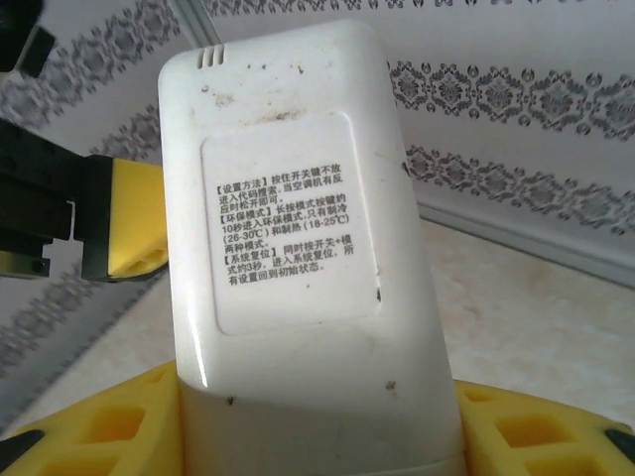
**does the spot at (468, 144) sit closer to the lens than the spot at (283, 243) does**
No

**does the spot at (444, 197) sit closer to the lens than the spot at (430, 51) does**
No

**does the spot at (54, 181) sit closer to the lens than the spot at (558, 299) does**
Yes

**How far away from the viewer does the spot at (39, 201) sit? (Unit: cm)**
17.3cm

